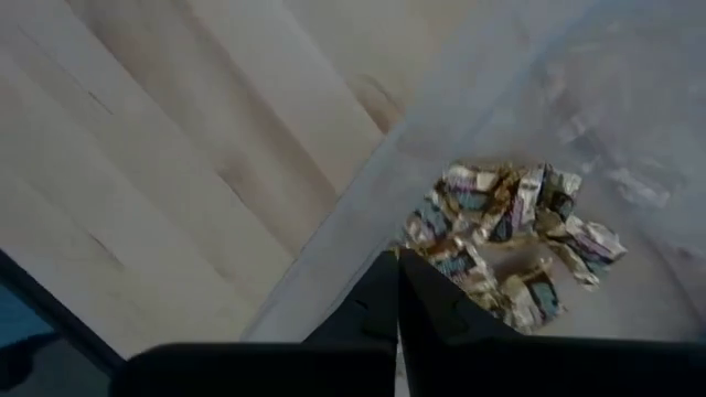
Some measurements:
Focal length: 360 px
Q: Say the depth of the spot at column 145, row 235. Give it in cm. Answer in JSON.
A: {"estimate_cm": 22.9}
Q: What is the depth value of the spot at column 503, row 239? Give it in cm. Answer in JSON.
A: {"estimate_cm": 21.3}
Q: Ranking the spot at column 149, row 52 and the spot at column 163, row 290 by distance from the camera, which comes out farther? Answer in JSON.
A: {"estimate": "spot at column 163, row 290"}
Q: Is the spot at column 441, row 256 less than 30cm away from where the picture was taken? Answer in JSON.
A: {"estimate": true}
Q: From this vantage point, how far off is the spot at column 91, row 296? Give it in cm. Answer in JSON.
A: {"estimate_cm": 24.3}
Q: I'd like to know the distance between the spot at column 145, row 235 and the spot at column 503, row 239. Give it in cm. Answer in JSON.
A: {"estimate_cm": 22.4}
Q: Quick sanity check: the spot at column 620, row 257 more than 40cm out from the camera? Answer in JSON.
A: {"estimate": false}
